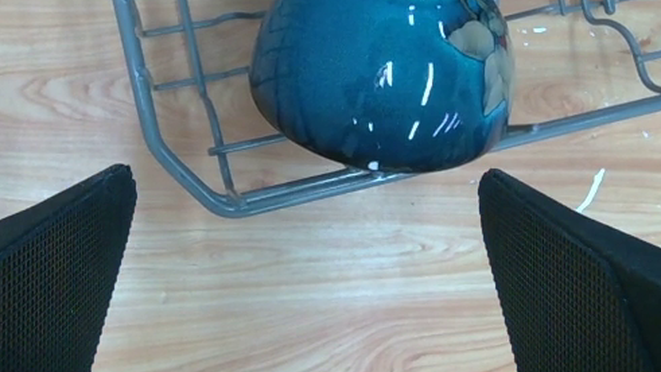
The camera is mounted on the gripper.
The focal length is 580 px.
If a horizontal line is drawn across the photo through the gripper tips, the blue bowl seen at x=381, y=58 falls above it.
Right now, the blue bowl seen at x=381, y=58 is 3.2 in from the gripper tips.
